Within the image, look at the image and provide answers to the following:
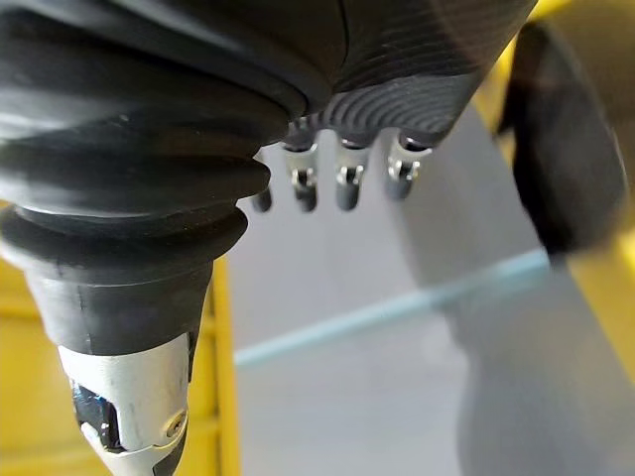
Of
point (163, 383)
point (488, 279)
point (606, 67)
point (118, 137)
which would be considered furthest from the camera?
point (488, 279)

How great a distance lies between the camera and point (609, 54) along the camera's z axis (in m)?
0.177

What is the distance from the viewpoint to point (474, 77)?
79 mm

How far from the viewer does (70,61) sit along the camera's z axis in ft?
0.115

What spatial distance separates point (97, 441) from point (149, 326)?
1.17 inches

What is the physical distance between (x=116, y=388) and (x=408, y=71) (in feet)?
0.317

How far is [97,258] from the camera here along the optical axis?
0.048 m

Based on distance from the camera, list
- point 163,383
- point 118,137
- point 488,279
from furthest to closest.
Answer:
point 488,279 → point 163,383 → point 118,137

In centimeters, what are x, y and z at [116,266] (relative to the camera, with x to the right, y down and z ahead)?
(-3.2, 0.2, 4.9)

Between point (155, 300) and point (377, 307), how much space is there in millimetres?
797

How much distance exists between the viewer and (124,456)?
66 millimetres

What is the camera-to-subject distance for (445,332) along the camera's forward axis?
0.716 metres

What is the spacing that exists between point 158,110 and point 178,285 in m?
0.032

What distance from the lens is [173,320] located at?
6.2 centimetres

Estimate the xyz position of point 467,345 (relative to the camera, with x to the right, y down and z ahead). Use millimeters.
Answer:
(363, 217, 687)

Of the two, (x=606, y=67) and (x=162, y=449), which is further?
(x=606, y=67)

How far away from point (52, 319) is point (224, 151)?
44 millimetres

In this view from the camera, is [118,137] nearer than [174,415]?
Yes

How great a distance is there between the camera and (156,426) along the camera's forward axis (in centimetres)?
6.9

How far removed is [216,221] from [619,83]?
0.850 ft

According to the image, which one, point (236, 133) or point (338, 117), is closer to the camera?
point (236, 133)

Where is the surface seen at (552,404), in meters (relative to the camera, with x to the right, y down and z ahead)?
(0.481, 0.303, 0.589)

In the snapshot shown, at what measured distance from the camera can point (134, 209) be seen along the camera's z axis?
0.046 metres
